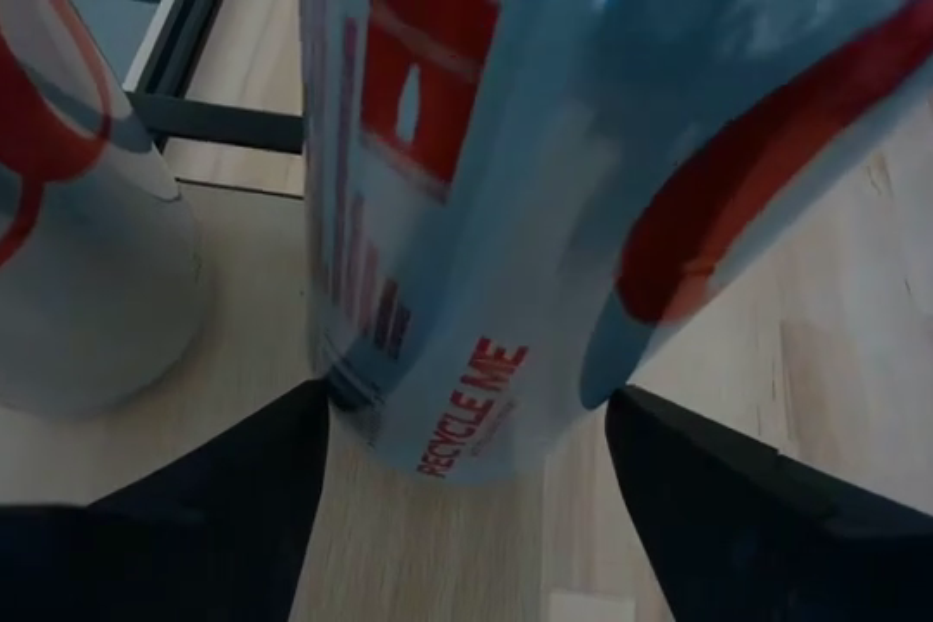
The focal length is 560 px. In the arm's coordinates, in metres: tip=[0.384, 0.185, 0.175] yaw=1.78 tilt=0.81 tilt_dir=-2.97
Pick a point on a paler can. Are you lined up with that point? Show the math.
Paler can: at (42, 277)
Where the gripper would land if it went straight down: (483, 413)
Offset right in the picture ≈ -0.071 m
Offset up in the picture ≈ 0.012 m
Picture right, in the arm's axes = (cos(yaw), sin(yaw)) = (cos(1.78), sin(1.78)) = (-0.208, 0.978)
Picture up, in the arm's axes = (-sin(yaw), cos(yaw)) = (-0.978, -0.208)
Move = offset right · picture right + offset up · picture up = -0.071 · (-0.208, 0.978) + 0.012 · (-0.978, -0.208) = (0.003, -0.072) m
Goal = tip + move = (0.384, 0.185) + (0.003, -0.072) = (0.387, 0.113) m
Distance to move = √(0.003² + (-0.072)²) = 0.072 m
Lined up (within 0.02 m)? 0.072 ≥ 0.02, so no
